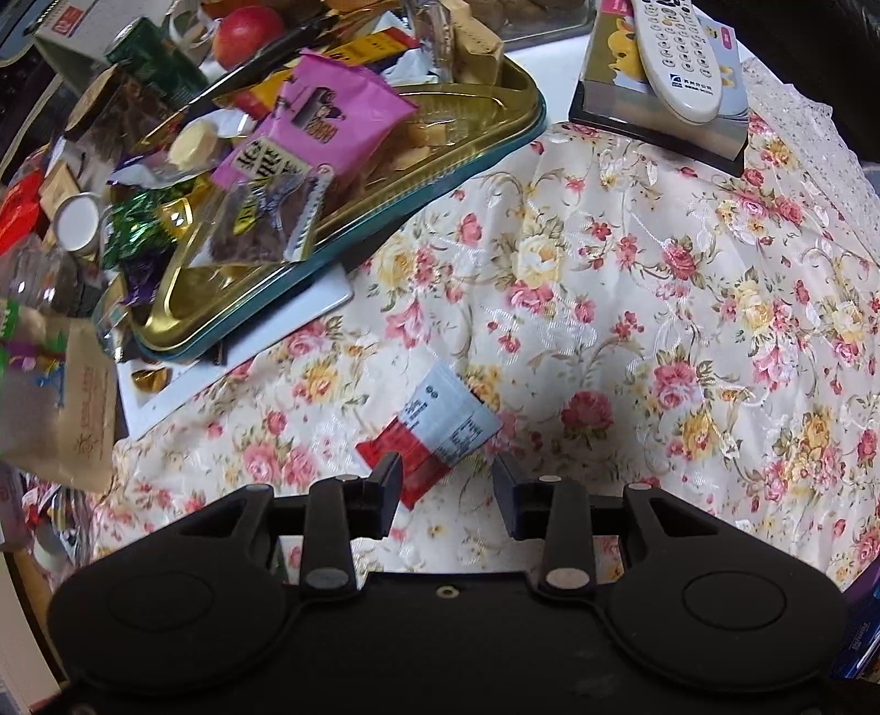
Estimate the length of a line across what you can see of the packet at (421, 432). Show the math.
True span ≈ 4.1 cm
Opposite edges: (400, 411), (454, 465)
Span in the image = √((454 - 400)² + (465 - 411)²) = 76 px
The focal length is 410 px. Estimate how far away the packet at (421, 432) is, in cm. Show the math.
Depth = focal length · true span / span in the image = 410 · 4.1 / 76 = 22.1 cm
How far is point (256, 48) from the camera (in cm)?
25.6
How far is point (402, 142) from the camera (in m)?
0.226
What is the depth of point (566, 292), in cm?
21.5
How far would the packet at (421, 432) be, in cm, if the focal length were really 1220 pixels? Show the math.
Depth = focal length · true span / span in the image = 1220 · 4.1 / 76 = 65.8 cm
